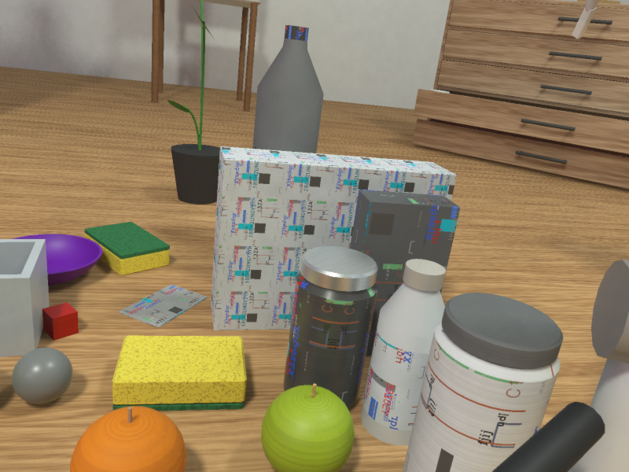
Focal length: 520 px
Depth estimate for the ball seen at (42,375), please. In millimetres, please. Reply in plain English. -> The ball seen at (42,375) has a depth from the camera of 390 mm.
camera to the bottle seen at (402,352) distance pls
In millimetres, please. Reply in plain English. -> The bottle seen at (402,352) sits 387 mm from the camera.
how far is the jar seen at (483,384) from the sponge seen at (180,373) in real life
In millimetres, please. Reply in plain English. -> The distance of the sponge seen at (180,373) from the jar seen at (483,384) is about 240 mm.
What's the camera depth reading for the spot at (337,359)? In millimetres, please. Reply in plain English. -> The distance between the lens and the spot at (337,359) is 414 mm.
